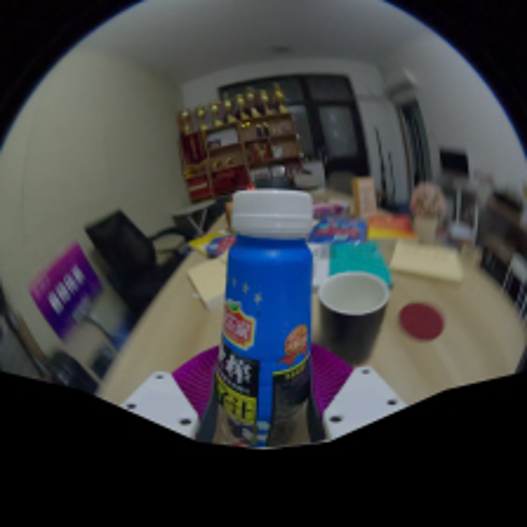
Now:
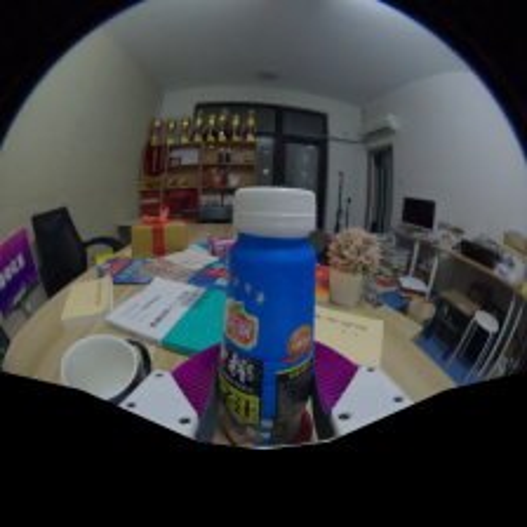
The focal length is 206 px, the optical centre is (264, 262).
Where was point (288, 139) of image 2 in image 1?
[319, 104]
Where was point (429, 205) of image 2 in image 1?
[462, 156]
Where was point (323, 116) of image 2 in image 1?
[345, 78]
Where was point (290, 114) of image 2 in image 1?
[313, 80]
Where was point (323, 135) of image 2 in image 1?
[350, 95]
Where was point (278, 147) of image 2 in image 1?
[311, 113]
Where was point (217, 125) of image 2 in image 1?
[247, 103]
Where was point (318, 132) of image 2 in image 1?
[345, 94]
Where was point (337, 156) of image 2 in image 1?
[369, 114]
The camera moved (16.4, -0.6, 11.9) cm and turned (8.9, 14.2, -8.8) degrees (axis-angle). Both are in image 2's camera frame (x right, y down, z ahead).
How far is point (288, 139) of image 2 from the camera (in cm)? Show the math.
Same point in image 1: (319, 104)
Lens distortion: too large to triangulate
Depth ≈ 299.8 cm
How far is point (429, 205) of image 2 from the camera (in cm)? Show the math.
Same point in image 1: (462, 156)
Lens distortion: too large to triangulate
Depth ≈ 168.8 cm
